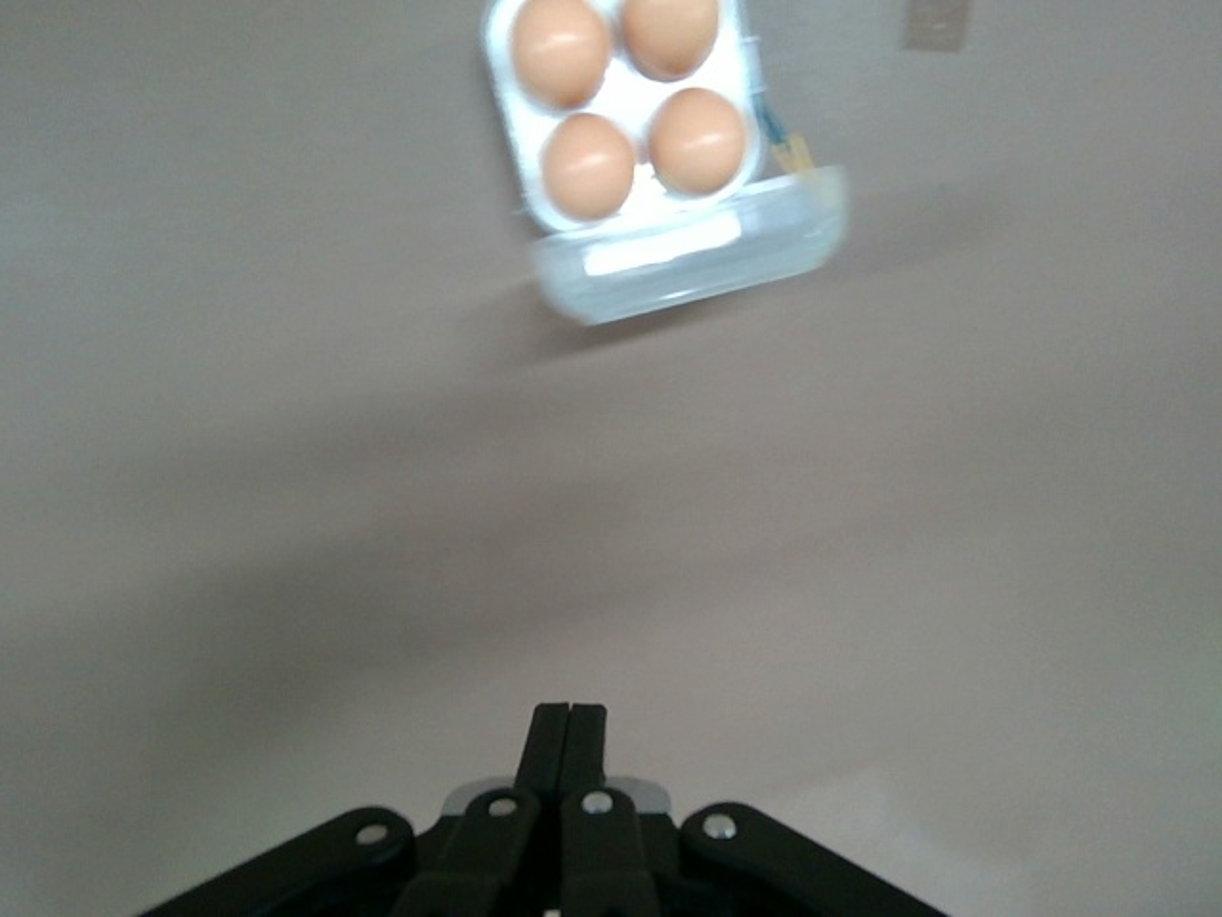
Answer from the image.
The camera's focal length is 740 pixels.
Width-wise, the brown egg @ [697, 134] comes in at 3.7 centimeters.
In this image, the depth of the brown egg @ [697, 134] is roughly 28.6 centimeters.
